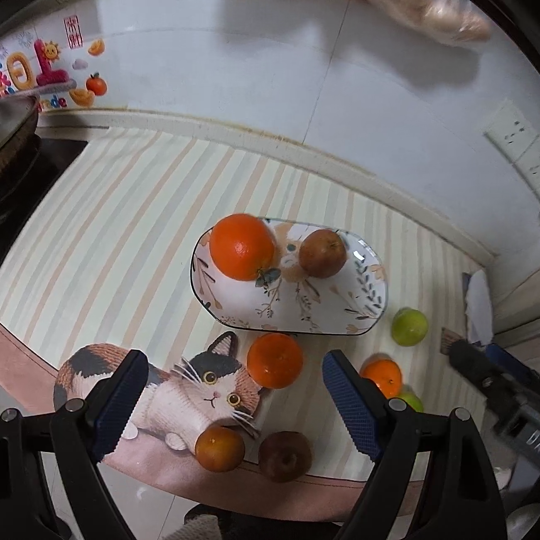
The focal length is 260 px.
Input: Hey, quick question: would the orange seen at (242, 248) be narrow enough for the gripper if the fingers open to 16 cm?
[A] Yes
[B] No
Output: [A]
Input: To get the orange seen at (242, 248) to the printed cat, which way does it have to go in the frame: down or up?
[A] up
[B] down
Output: [B]
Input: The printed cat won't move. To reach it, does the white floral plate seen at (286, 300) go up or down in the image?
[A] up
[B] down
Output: [B]
